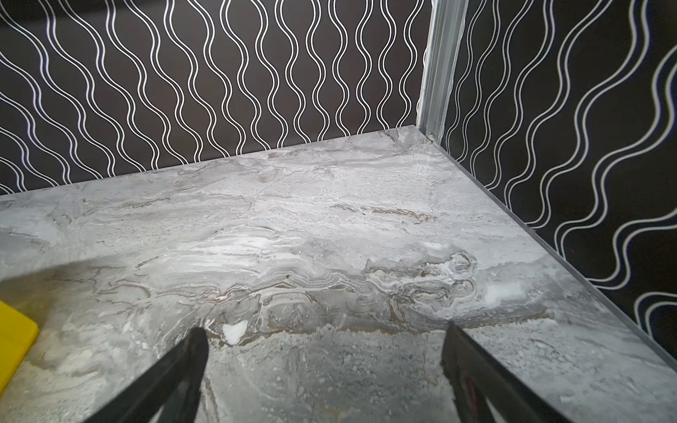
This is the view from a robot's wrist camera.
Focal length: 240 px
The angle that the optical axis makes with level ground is 42°.
